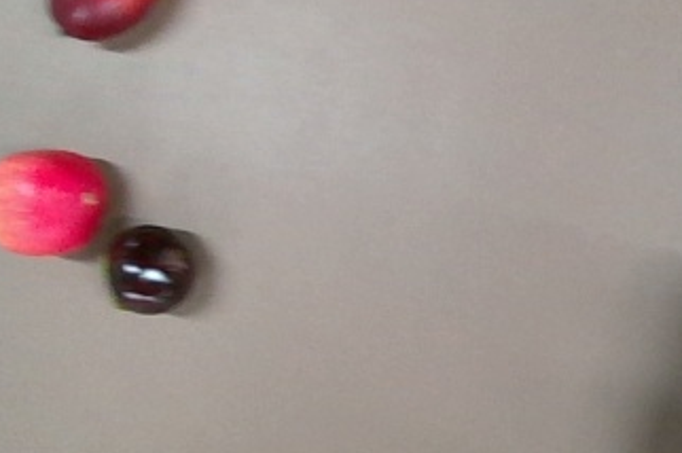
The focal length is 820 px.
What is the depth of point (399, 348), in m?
0.57
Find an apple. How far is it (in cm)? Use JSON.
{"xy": [41, 195], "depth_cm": 53.4}
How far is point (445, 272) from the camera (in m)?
0.57
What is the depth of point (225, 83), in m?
0.58
